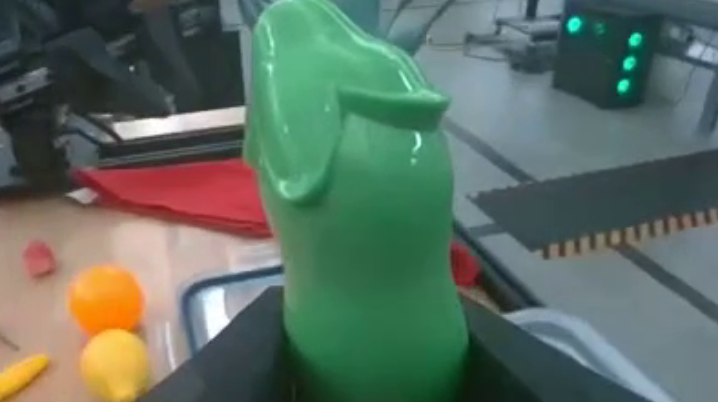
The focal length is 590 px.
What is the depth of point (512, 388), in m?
0.07
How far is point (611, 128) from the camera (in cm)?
284.6
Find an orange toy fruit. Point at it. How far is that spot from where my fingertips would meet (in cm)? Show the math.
Where the fingertips would meet: pixel (365, 333), depth ≈ 10.9 cm
Orange toy fruit: pixel (104, 297), depth ≈ 42.8 cm
Ahead = object depth - fingertip depth = 42.8 - 10.9 = 31.9 cm
Right of the fingertips ≈ -15.8 cm
Down from the fingertips ≈ 2.8 cm
Total distance = sqrt(ahead^2 + right^2 + down^2) = sqrt(31.9^2 + (-15.8)^2 + 2.8^2) = 35.7 cm
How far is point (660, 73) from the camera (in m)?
3.12
